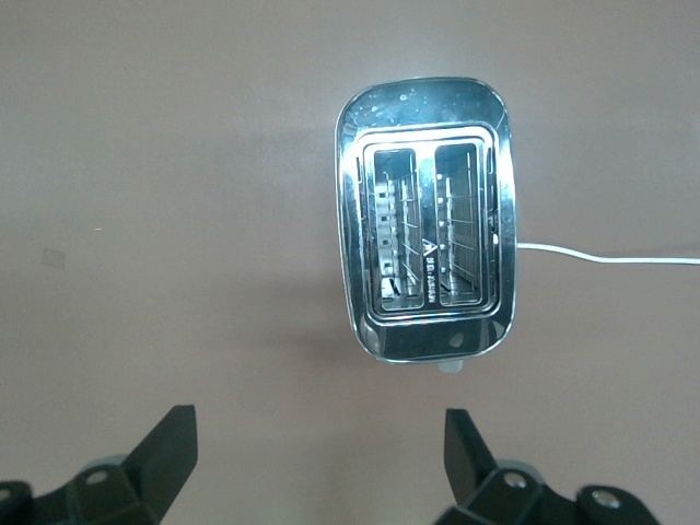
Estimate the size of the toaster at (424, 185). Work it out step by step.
Physical span ≈ 24.7 cm
Opposite edges: (419, 79), (434, 362)
Span in pixels = √((434 − 419)² + (362 − 79)²) = 283 px
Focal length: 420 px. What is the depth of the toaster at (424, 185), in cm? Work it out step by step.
Depth = focal length × physical span ÷ span in pixels = 420 × 24.7 ÷ 283 = 36.7 cm
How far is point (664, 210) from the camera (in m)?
0.548
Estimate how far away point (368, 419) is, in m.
0.588
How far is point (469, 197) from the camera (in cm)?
39.3
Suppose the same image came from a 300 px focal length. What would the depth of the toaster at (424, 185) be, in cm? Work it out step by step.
Depth = focal length × physical span ÷ span in pixels = 300 × 24.7 ÷ 283 = 26.2 cm
